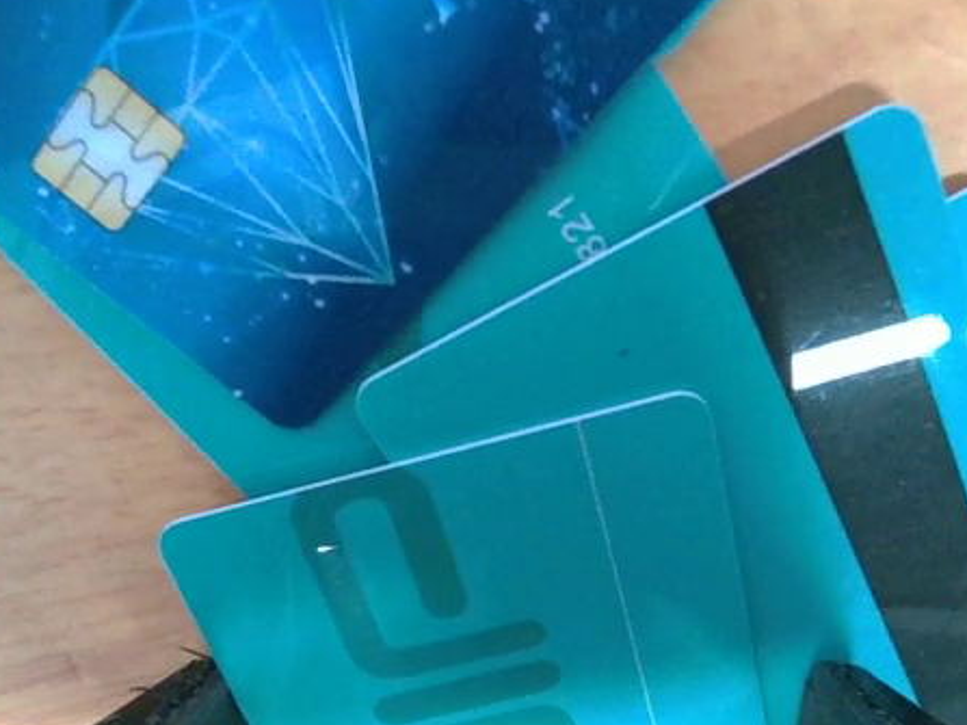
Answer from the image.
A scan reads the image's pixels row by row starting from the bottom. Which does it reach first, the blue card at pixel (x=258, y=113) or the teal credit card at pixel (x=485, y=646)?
The teal credit card
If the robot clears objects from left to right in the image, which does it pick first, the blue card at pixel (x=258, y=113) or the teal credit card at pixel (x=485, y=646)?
The blue card
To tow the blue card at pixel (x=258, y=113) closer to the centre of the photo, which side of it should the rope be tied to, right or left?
Right
